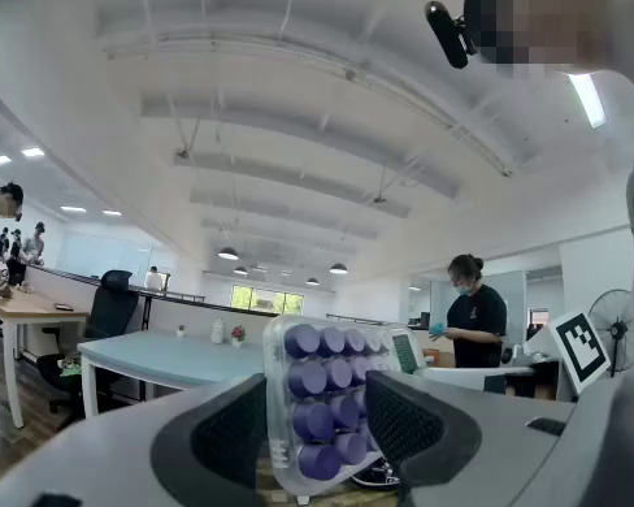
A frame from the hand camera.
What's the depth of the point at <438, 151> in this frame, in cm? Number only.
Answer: 274.8
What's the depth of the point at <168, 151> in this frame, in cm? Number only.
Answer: 307.5
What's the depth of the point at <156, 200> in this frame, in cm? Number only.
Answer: 321.1
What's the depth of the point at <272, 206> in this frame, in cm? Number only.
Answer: 519.1
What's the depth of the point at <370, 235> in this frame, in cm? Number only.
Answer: 577.1
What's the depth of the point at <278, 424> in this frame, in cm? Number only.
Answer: 7.2
